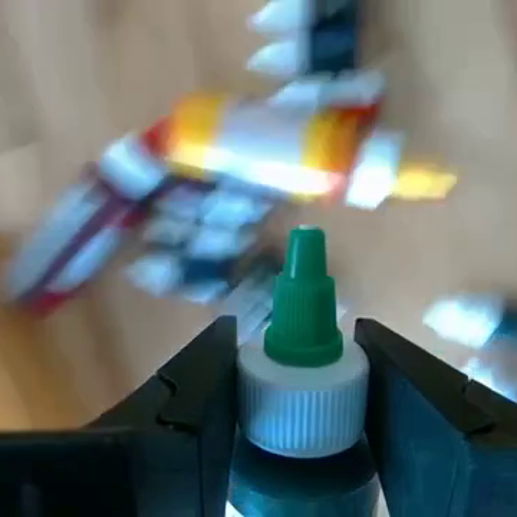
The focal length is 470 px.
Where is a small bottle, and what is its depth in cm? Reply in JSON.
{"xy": [305, 372], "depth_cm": 8.2}
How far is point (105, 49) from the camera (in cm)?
23.1
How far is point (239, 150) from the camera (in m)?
0.190
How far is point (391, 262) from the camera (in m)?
0.215
